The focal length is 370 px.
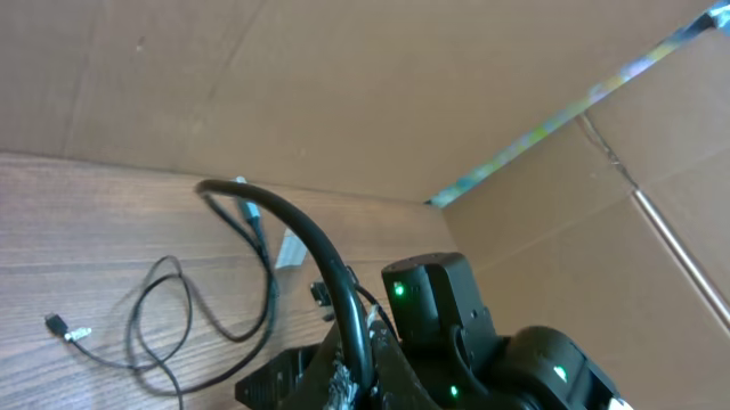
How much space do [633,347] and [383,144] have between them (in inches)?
25.69

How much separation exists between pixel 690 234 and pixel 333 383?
2.881ft

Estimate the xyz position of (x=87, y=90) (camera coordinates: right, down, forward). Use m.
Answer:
(-0.340, -0.141, 0.447)

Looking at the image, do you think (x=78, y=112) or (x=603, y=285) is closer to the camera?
(x=78, y=112)

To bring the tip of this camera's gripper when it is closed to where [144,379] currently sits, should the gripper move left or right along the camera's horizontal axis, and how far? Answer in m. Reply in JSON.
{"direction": "left", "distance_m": 0.268}

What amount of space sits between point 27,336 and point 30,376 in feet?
0.139

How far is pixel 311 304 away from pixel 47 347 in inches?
14.10

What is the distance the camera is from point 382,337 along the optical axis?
79 millimetres

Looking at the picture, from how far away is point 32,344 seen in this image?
0.400 meters

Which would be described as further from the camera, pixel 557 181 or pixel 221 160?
pixel 557 181

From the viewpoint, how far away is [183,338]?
49.4 cm

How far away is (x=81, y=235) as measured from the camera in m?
0.484

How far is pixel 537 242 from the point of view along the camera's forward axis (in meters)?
0.895

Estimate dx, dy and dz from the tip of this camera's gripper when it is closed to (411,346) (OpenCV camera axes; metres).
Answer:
(0.038, 0.083, 0.210)

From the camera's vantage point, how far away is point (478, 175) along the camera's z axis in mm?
1009

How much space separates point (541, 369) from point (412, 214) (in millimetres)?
767

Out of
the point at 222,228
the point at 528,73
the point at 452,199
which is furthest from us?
the point at 452,199

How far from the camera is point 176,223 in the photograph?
57.5 centimetres

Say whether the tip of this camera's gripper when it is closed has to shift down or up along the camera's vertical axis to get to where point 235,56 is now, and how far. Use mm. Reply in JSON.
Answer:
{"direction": "up", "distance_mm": 225}

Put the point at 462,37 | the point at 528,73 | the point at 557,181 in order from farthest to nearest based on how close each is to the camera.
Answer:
the point at 557,181 → the point at 528,73 → the point at 462,37

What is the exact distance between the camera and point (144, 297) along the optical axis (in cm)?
49.1

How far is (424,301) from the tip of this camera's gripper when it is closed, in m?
0.207

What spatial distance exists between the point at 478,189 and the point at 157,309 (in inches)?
32.12

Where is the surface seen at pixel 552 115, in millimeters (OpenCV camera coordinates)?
(429, -208, 848)

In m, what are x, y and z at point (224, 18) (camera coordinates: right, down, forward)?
(-0.164, -0.216, 0.424)

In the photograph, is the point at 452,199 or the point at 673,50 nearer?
the point at 673,50

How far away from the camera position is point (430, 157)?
0.849 m
